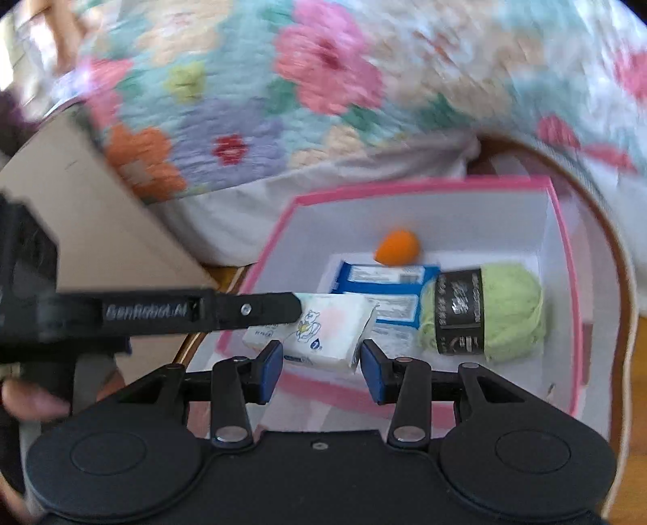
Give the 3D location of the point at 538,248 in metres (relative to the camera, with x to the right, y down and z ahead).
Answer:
(0.236, -0.032, 0.264)

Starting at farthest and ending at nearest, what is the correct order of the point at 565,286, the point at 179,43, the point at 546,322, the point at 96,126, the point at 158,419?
1. the point at 96,126
2. the point at 179,43
3. the point at 546,322
4. the point at 565,286
5. the point at 158,419

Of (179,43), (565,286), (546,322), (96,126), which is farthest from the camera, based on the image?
(96,126)

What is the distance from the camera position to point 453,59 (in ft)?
0.557

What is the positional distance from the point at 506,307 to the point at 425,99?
0.193 metres

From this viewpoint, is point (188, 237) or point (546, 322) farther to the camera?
point (188, 237)

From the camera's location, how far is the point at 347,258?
1.286 feet

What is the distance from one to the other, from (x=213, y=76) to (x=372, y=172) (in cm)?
23.5

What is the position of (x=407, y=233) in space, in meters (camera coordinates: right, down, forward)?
(0.094, -0.049, 0.315)

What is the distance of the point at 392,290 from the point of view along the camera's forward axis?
1.037 feet

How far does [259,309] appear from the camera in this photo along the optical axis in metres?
0.139

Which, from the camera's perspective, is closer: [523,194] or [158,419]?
[158,419]

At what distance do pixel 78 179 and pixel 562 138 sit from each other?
0.510 metres

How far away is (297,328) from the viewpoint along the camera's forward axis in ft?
0.461

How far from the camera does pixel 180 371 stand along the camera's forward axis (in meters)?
0.085

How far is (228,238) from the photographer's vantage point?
17.68 inches

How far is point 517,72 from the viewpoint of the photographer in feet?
0.472

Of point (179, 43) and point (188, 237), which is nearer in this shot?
point (179, 43)

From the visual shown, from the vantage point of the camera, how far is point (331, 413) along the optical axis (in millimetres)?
283

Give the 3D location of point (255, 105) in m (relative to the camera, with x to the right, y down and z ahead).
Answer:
(-0.079, -0.214, 0.324)

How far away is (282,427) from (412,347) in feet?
0.525

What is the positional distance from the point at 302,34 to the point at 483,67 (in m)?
0.200

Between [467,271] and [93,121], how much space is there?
54.6 cm
